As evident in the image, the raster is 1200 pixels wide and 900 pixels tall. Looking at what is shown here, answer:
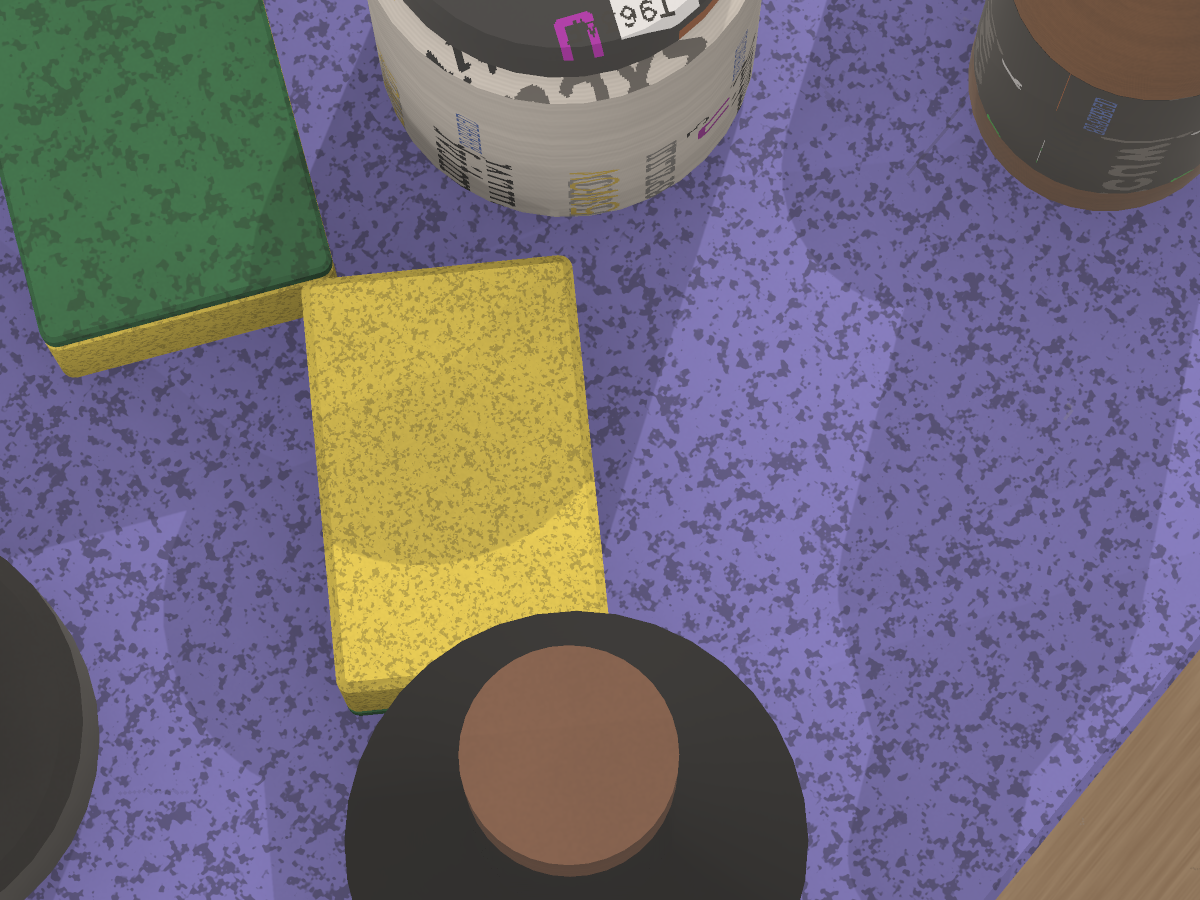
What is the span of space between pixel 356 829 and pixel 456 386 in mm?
187

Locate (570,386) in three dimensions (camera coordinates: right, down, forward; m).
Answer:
(-0.006, -0.013, 0.827)

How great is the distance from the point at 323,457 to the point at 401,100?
7.9 centimetres

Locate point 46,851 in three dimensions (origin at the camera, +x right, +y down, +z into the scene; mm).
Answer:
(-113, 82, 824)

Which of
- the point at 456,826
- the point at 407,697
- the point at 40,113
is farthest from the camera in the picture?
the point at 40,113

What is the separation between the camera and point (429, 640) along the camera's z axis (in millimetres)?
817

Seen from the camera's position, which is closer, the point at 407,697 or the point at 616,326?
the point at 407,697

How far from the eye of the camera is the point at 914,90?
0.879 m

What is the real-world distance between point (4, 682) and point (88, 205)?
0.330 ft

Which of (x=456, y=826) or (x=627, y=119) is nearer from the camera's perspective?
(x=456, y=826)

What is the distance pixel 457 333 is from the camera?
0.830 metres

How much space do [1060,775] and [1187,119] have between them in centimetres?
14.3

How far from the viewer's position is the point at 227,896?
0.845 metres

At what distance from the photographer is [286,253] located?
2.738ft

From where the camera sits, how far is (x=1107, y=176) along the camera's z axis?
845mm

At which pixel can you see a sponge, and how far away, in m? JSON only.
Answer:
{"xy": [448, 461], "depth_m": 0.824}

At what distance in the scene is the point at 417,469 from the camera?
82.4 cm

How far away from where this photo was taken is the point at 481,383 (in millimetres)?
828
